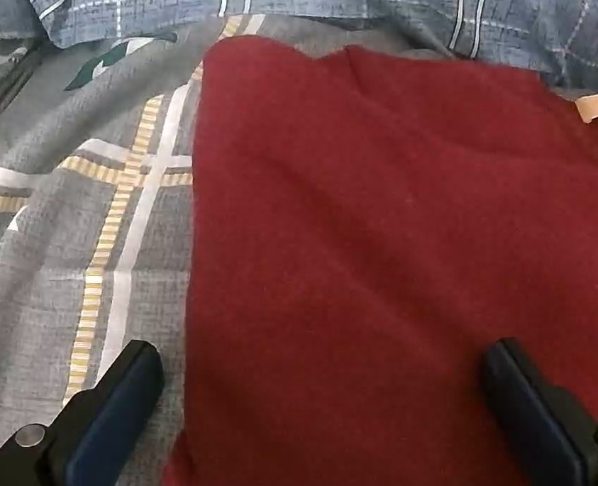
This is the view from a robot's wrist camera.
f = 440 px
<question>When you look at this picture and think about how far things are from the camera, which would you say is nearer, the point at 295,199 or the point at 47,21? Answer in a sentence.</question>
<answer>Comparing the point at 295,199 with the point at 47,21, the nearer to the camera is the point at 295,199.</answer>
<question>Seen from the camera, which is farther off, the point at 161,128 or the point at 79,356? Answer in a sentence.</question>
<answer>Of the point at 161,128 and the point at 79,356, the more distant from the viewpoint is the point at 161,128.</answer>
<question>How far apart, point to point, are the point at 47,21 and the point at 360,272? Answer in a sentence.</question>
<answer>The Euclidean distance from the point at 47,21 to the point at 360,272 measures 26.5 centimeters.</answer>
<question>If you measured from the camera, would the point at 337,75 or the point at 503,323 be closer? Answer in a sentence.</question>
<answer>The nearer to the camera, of the point at 337,75 and the point at 503,323, is the point at 503,323.</answer>
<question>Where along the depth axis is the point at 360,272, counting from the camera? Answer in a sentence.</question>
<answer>From where the picture was taken, the point at 360,272 is about 12.4 centimeters away.</answer>
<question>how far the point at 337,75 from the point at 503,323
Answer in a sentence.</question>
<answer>As the crow flies, the point at 337,75 to the point at 503,323 is 12.0 centimeters.</answer>
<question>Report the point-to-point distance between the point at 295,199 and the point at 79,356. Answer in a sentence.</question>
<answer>Going straight from the point at 295,199 to the point at 79,356 covers 8.5 centimeters.</answer>
